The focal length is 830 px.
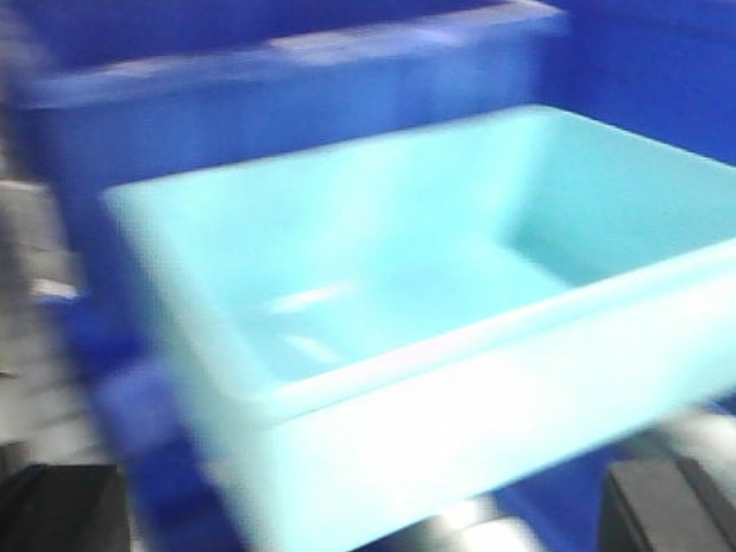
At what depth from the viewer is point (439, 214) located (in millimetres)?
579

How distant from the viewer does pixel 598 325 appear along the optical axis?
370 millimetres

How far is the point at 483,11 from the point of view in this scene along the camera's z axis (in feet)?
2.020

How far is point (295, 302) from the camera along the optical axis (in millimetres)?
543

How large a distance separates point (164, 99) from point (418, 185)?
0.180 m

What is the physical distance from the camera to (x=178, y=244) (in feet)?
1.647

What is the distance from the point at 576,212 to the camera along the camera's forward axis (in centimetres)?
56.5

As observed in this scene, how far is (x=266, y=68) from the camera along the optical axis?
502mm

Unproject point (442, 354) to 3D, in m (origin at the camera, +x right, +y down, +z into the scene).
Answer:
(0.030, 0.031, 0.332)

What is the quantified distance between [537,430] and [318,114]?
9.91 inches

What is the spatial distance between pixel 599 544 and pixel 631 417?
1.036 ft

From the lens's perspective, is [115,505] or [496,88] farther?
[496,88]

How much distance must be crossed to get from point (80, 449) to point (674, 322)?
1.021ft

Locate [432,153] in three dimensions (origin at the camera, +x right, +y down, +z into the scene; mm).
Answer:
(43, -83, 562)

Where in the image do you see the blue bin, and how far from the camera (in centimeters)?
[476,302], 54.4 centimeters

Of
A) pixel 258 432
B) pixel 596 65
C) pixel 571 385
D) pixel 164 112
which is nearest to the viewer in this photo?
pixel 258 432

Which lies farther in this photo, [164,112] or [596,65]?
[596,65]

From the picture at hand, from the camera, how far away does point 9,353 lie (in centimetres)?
50.7
